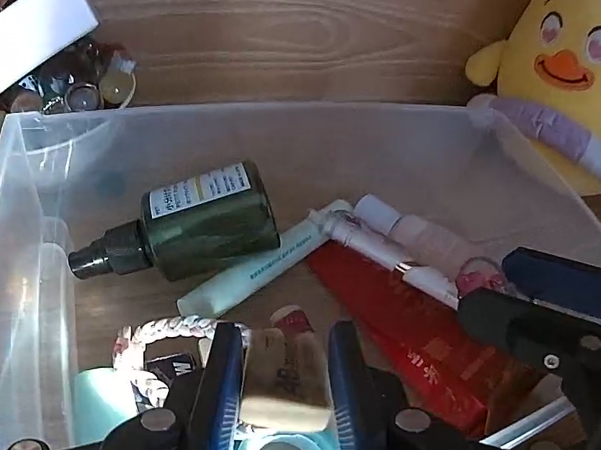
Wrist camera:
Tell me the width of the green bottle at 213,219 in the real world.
39 millimetres
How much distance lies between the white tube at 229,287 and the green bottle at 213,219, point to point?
31 millimetres
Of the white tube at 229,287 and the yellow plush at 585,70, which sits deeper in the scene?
the yellow plush
